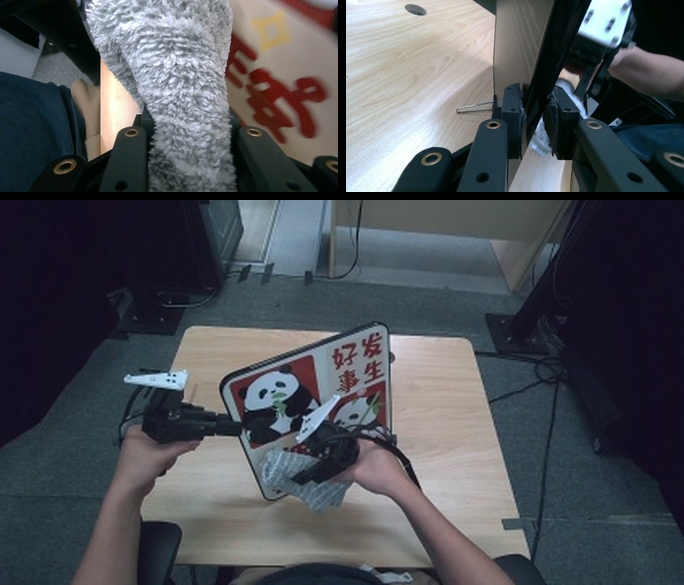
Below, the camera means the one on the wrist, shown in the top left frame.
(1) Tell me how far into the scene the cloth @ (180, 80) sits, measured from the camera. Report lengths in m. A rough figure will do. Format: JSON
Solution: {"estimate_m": 0.07}
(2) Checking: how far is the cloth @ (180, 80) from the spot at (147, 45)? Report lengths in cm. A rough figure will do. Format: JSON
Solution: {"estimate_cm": 2}
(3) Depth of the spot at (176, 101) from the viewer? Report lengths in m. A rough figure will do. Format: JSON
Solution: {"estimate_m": 0.07}
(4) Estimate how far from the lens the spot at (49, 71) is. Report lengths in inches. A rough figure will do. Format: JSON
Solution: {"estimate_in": 47}
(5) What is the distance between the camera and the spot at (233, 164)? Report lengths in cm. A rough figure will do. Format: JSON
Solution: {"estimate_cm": 7}
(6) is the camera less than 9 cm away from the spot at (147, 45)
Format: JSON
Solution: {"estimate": true}
